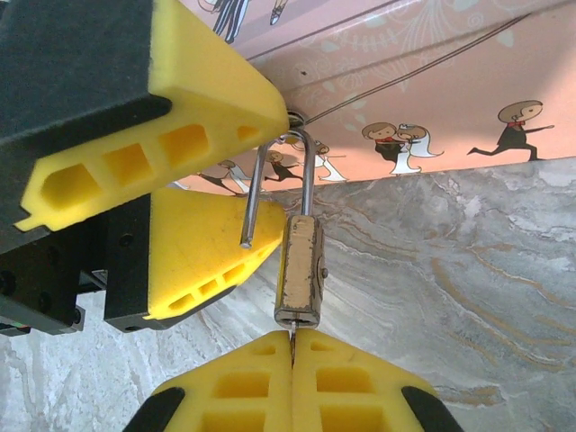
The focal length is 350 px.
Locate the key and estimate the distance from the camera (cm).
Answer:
[292,337], 8.7 cm

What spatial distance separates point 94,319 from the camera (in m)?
0.256

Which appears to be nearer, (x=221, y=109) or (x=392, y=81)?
(x=221, y=109)

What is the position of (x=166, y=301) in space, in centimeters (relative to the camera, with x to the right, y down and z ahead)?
(-4.5, 3.1, 12.9)

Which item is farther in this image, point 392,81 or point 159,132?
point 392,81

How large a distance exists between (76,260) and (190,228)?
4.2cm

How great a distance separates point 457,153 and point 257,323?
0.398 feet

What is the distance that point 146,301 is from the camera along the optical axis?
5.02 inches

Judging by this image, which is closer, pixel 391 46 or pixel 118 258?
pixel 391 46

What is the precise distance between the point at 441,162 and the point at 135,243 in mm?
132

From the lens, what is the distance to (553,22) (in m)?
0.088

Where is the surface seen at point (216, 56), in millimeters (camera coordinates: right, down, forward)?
(-16, -36, 79)

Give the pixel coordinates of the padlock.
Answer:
[299, 266]

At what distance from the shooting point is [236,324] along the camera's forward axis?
7.23 inches

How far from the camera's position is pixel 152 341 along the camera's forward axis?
212 millimetres

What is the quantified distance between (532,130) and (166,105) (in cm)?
12.4

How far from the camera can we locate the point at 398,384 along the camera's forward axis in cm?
6.4

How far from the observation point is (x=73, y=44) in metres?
0.067

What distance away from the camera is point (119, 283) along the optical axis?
132 millimetres
